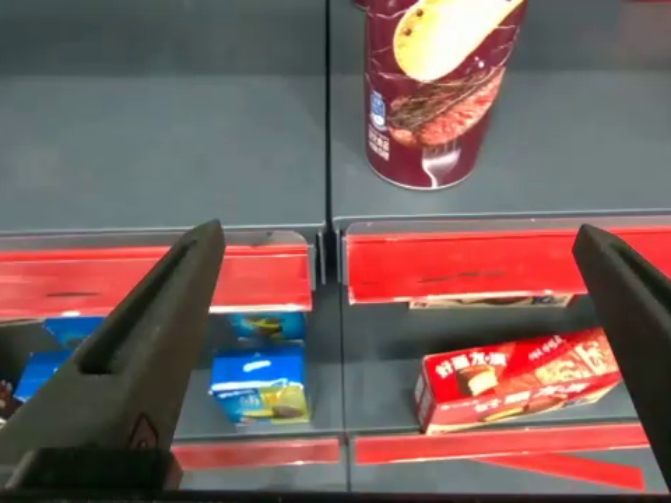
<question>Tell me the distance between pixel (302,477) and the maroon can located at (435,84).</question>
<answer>roughly 50.7 cm</answer>
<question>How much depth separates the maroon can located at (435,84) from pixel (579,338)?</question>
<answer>About 28.1 cm.</answer>
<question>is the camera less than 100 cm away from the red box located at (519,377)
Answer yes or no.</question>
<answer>Yes</answer>
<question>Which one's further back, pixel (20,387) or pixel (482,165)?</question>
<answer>Pixel (20,387), I'd say.</answer>
